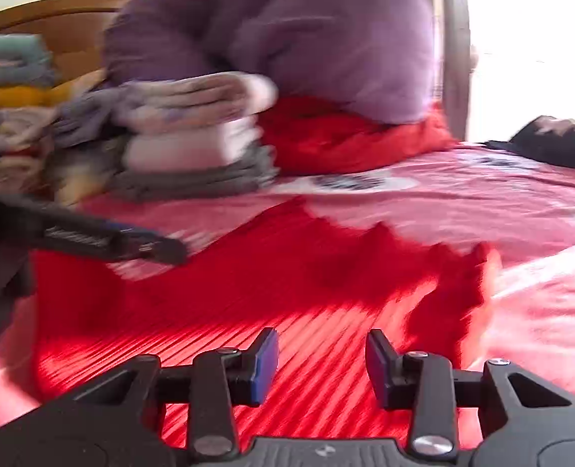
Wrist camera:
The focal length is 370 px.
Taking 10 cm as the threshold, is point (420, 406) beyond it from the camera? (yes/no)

no

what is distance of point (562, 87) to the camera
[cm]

around 244.2 cm

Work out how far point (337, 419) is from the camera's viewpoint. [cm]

around 19.0 cm

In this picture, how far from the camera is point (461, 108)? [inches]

around 77.1 in

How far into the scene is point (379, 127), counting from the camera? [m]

around 0.719 m

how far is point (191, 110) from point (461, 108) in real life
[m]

around 1.937 m

